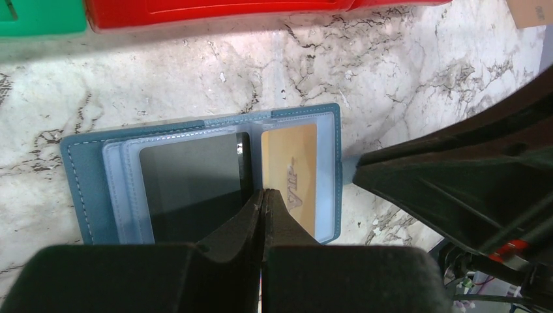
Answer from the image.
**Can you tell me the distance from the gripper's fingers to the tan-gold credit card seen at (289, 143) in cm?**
3.5 centimetres

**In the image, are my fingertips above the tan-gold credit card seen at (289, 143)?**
no

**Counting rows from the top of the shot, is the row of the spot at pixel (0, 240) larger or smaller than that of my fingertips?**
larger

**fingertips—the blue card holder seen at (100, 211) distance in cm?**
7.4 centimetres

